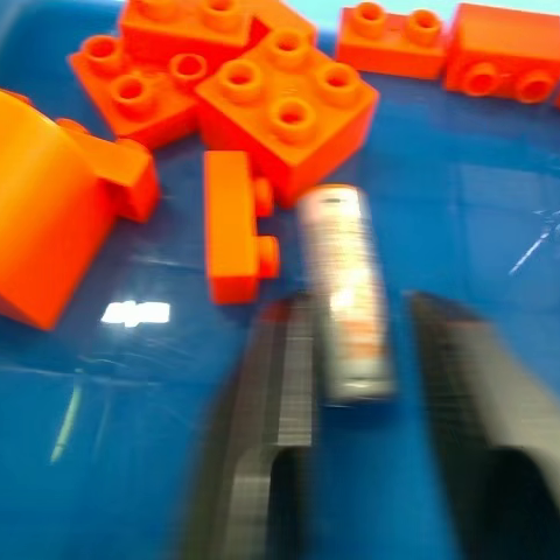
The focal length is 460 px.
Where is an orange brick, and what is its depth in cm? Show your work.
Location: (282, 104)
Opposite edges: (235, 61), (338, 165)
Span in pixels = √((338 − 235)² + (165 − 61)²) = 146 px
Real span ≈ 3.8 cm
Distance = focal length × real span ÷ span in pixels = 460 × 3.8 ÷ 146 = 12.0 cm
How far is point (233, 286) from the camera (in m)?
0.103
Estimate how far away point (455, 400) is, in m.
0.068
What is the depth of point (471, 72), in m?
0.135
